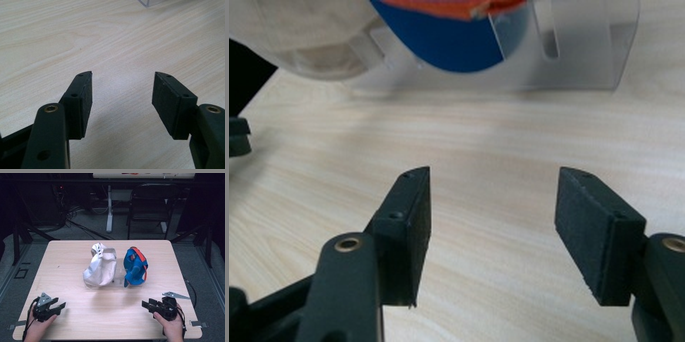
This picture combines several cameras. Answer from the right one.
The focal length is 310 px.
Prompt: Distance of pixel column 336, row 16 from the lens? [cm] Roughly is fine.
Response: 23 cm

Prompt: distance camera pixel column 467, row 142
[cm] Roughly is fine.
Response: 23 cm

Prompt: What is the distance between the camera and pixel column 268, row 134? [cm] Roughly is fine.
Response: 42 cm

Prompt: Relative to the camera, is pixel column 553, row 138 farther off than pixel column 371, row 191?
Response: no

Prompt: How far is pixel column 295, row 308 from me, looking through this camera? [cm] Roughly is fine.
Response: 6 cm

